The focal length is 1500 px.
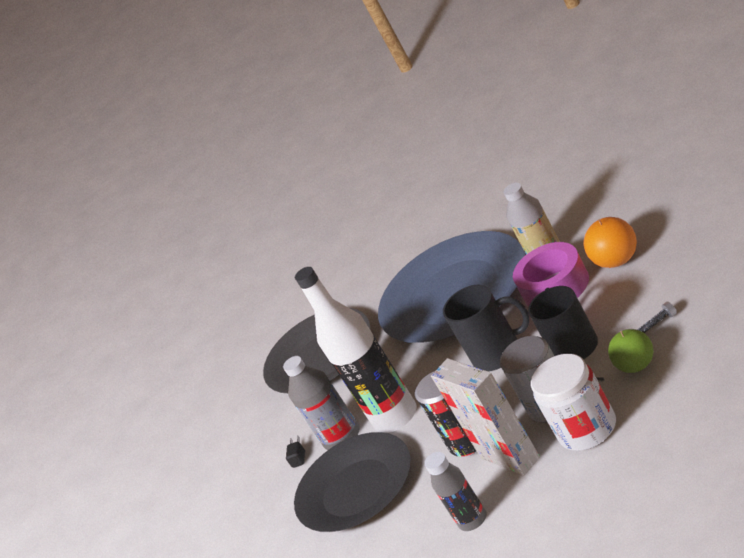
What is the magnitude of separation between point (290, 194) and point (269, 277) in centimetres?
26.8

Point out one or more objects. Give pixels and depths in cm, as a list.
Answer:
- bottle (455, 492): 202.0 cm
- mug (482, 325): 225.2 cm

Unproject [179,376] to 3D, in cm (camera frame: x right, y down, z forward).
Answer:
(-34.7, 17.5, 270.4)

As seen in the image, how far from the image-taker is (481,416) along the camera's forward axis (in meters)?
2.047

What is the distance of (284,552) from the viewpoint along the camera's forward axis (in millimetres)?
2206

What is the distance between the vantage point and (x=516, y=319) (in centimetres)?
237.1

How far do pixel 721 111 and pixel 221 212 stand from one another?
1073 mm

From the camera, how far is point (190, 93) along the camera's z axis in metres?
3.649

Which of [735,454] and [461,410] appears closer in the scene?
[735,454]

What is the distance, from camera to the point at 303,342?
2.589 m

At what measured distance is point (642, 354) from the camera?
211.4 cm

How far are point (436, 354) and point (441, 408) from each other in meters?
0.285

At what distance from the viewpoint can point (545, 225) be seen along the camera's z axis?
7.918ft

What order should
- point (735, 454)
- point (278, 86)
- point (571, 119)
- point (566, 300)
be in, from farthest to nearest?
point (278, 86), point (571, 119), point (566, 300), point (735, 454)

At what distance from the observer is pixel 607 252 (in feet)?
7.580

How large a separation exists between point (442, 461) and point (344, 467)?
0.313 metres

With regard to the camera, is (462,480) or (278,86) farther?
(278,86)

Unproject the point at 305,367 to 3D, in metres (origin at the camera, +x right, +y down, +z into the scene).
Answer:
(-0.101, 0.135, 2.278)
